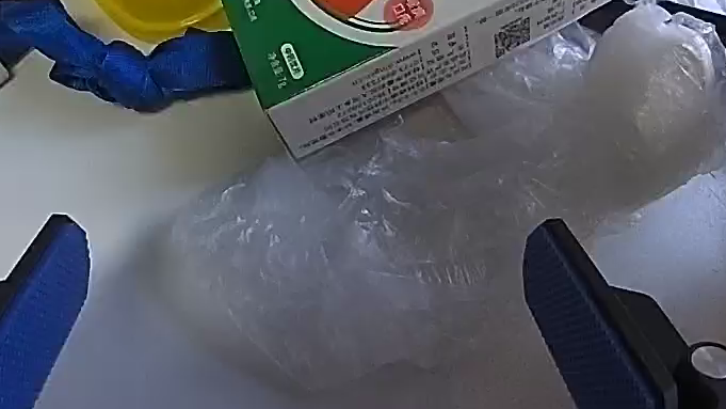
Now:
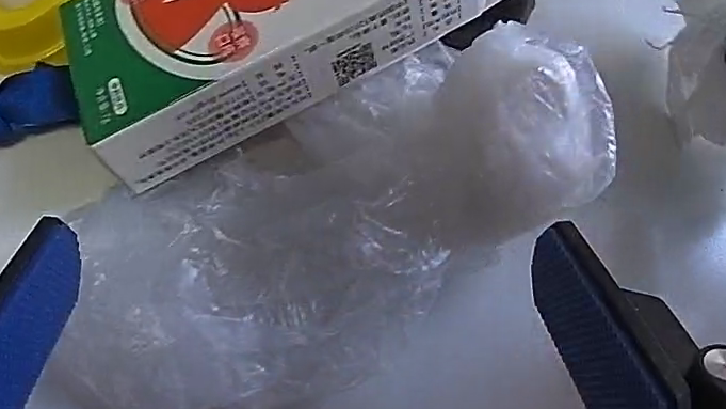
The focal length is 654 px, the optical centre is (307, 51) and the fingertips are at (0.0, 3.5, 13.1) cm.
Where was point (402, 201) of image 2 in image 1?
[563, 165]
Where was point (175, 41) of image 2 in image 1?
[347, 9]
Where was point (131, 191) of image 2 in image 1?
[293, 156]
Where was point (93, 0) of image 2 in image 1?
out of view
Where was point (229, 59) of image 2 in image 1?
[406, 27]
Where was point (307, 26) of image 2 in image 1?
out of view
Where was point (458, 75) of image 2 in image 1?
[606, 51]
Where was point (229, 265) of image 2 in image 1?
[397, 227]
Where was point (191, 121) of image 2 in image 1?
[365, 86]
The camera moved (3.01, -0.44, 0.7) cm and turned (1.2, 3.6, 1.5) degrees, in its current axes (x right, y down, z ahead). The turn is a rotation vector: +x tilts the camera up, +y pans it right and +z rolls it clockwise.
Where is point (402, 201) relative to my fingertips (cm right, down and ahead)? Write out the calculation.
In image 1: (563, 165)
Lens distortion: too large to triangulate
Estimated depth ≈ 13.9 cm
Right of the camera = (x − centre x) × depth / focal length = (402 − 307) × 13.9 / 654 = 2.0 cm
Down from the camera = (y − centre y) × depth / focal length = (201 − 51) × 13.9 / 654 = 3.2 cm
From the fingertips = (right, down, depth) − fingertips = (2.0, 3.2, 13.9) − (0.0, 3.5, 13.1) = (2.0, -0.3, 0.8) cm
Would closing now pinch that exact spot? maybe
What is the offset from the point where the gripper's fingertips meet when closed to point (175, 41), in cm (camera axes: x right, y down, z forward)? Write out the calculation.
In image 1: (347, 9)
Lens distortion: small
Without the rotation = (347, 9) rotated by (-1.2, -3.6, -1.5) degrees = (305, 22)
Disparity in x = 305 − 175 = 130 px
Pixels from centre = 305 − 307 = -2 px
Depth = (focal length × move right − pixels from centre × move ahead) / disparity = (654 × 3.01 − (-2) × 0.7) / 130 = (1968.54 − (-1.4)) / 130 = 1969.94 / 130 = 15.2 cm
Right of the camera = (x − centre x) × depth / focal length = (175 − 307) × 15.2 / 654 = -3.1 cm
Down from the camera = (y − centre y) × depth / focal length = (41 − 51) × 15.2 / 654 = -0.2 cm
From the fingertips = (right, down, depth) − fingertips = (-3.1, -0.2, 15.2) − (0.0, 3.5, 13.1) = (-3.1, -3.7, 2.1) cm
Would closing now pinch that exact spot? no
